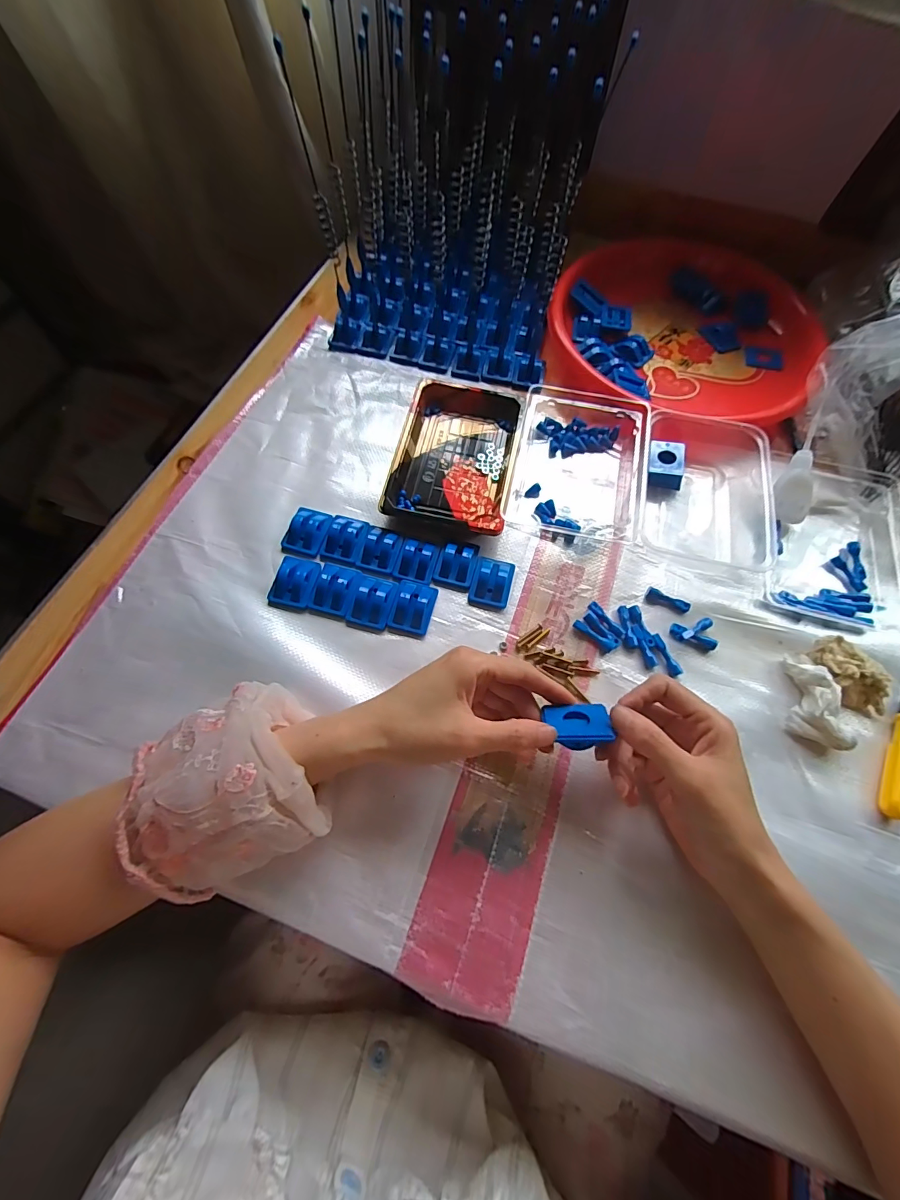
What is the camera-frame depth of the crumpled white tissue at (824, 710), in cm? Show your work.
Edges: (823, 666), (823, 748)
Actual span across the line of sight ≈ 6.3 cm
Apparent span = 748 − 666 = 82 px
Focal length ≈ 460 px
Distance = focal length × actual span / apparent span = 460 × 6.3 / 82 = 35.3 cm
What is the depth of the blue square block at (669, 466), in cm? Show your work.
Edges: (666, 441), (666, 490)
Actual span across the line of sight ≈ 4.8 cm
Apparent span = 490 − 441 = 49 px
Distance = focal length × actual span / apparent span = 460 × 4.8 / 49 = 45.1 cm
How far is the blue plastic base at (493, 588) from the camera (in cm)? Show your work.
Edges: (495, 559), (484, 609)
Actual span across the line of sight ≈ 4.4 cm
Apparent span = √((495 − 484)² + (609 − 559)²) = 51 px
Distance = focal length × actual span / apparent span = 460 × 4.4 / 51 = 39.7 cm
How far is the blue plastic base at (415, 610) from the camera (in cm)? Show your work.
Edges: (420, 583), (405, 635)
Actual span across the line of sight ≈ 4.5 cm
Apparent span = √((420 − 405)² + (635 − 583)²) = 54 px
Distance = focal length × actual span / apparent span = 460 × 4.5 / 54 = 38.3 cm
